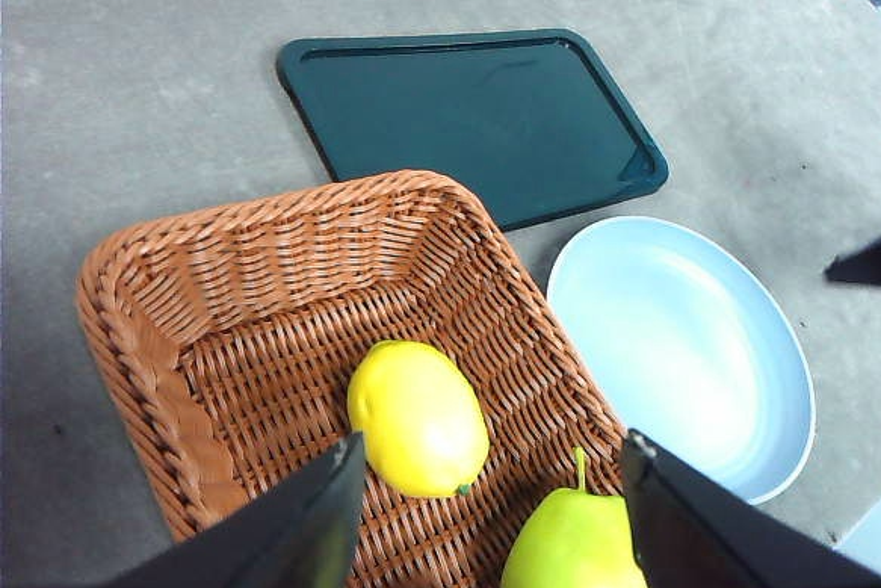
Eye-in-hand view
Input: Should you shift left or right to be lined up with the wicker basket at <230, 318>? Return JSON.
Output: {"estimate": "left"}
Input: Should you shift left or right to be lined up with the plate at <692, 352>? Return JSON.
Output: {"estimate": "right"}
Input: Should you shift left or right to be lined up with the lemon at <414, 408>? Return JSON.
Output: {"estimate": "left"}
